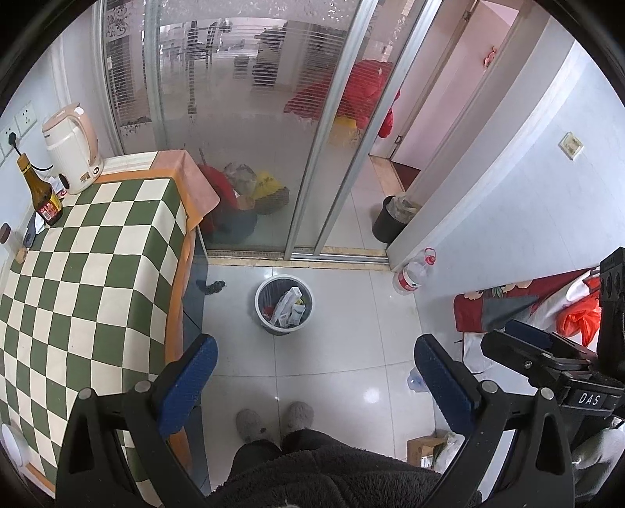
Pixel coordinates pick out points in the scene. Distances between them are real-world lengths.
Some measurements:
What's the spatial distance between the spot at (x=516, y=224) and the spot at (x=380, y=336)?
92.2 cm
So how far away from us is the spot at (x=417, y=118) in this picture?
172.0 cm
The spot at (x=439, y=374) — depth?
8.4 cm
For this photo, is the spot at (x=380, y=336) or the spot at (x=149, y=337) closer to the camera?
the spot at (x=149, y=337)
What is the distance between the camera and the spot at (x=516, y=224)?
72.7 cm
So how far away from us is the spot at (x=290, y=349) in this picture?
112.9 cm
How far into the scene is the spot at (x=371, y=271), counting from the camera?
147.7 cm
How much is the distance from the spot at (x=290, y=349) to the spot at (x=149, y=337)?
81.5 cm
